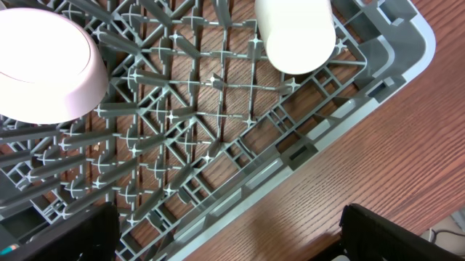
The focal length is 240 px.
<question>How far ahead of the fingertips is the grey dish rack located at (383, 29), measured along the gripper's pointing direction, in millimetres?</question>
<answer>175</answer>
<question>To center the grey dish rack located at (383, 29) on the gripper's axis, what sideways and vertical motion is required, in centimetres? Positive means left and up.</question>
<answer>[-14.7, 6.6]</answer>
